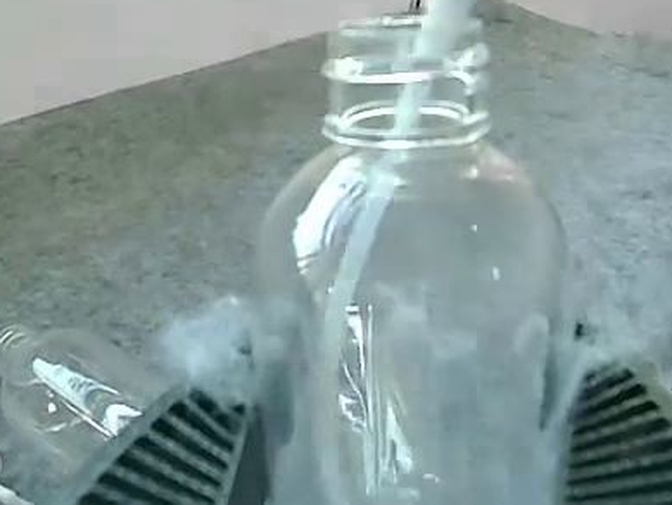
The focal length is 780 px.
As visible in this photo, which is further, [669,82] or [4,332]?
[669,82]

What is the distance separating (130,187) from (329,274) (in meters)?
0.332

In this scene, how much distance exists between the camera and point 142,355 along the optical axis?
31.4 cm

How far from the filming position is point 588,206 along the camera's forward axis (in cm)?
42.3

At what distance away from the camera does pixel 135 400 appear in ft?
0.965

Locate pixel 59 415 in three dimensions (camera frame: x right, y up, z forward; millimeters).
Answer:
(-100, -59, 286)

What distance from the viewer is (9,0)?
44.4 cm

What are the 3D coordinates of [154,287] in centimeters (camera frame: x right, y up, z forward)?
(-8.1, -1.6, 35.1)

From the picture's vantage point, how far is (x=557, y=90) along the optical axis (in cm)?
55.8

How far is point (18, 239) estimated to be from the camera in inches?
14.89

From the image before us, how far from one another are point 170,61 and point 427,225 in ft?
1.530

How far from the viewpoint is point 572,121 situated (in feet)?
1.685

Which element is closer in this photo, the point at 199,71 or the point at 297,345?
the point at 297,345

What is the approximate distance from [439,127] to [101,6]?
0.436m

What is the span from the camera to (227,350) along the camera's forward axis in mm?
120

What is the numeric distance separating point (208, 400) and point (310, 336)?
18mm

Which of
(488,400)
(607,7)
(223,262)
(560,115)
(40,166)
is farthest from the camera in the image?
(607,7)
